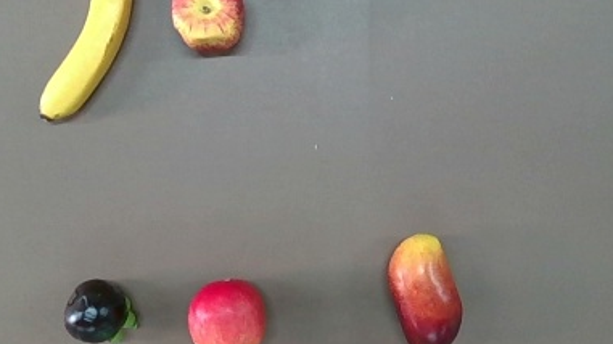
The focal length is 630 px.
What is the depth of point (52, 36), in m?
0.615
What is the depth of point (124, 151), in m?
0.633
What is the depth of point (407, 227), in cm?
64.4
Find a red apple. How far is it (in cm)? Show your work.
Pixel: (206, 7)
Edge pixels: (172, 12), (243, 12)
Span in pixels = 243 − 172 = 71 px
Physical span ≈ 6.5 cm
Depth = focal length × physical span ÷ span in pixels = 630 × 6.5 ÷ 71 = 57.7 cm
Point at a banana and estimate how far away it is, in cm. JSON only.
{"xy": [78, 76], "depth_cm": 59.1}
